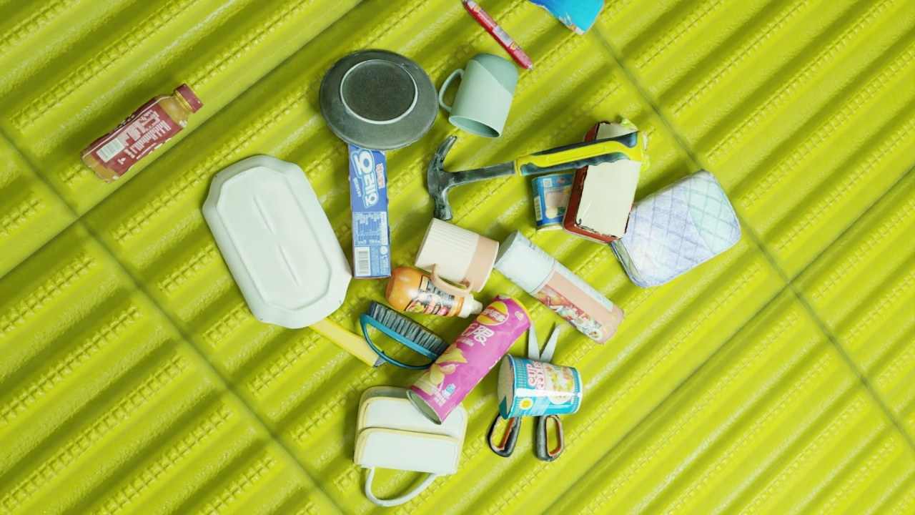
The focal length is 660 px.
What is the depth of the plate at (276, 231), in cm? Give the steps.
Opposite edges: (237, 161), (317, 322)
Actual size ≈ 26.3 cm
Size in the image = √((317 − 237)² + (322 − 161)²) = 180 px
Depth = focal length × actual size / size in the image = 660 × 26.3 / 180 = 96.4 cm
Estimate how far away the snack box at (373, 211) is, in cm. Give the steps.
Opposite edges: (365, 148), (372, 278)
Actual size ≈ 19.3 cm
Size in the image = √((372 − 365)² + (278 − 148)²) = 130 px
Depth = focal length × actual size / size in the image = 660 × 19.3 / 130 = 98.0 cm
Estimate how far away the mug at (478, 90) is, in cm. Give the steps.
Opposite edges: (490, 53), (464, 131)
Actual size ≈ 12.4 cm
Size in the image = √((490 − 464)² + (131 − 53)²) = 82 px
Depth = focal length × actual size / size in the image = 660 × 12.4 / 82 = 99.8 cm
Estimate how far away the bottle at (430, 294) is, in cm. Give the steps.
Opposite edges: (385, 293), (482, 304)
Actual size ≈ 14.8 cm
Size in the image = √((482 − 385)² + (304 − 293)²) = 98 px
Depth = focal length × actual size / size in the image = 660 × 14.8 / 98 = 99.7 cm
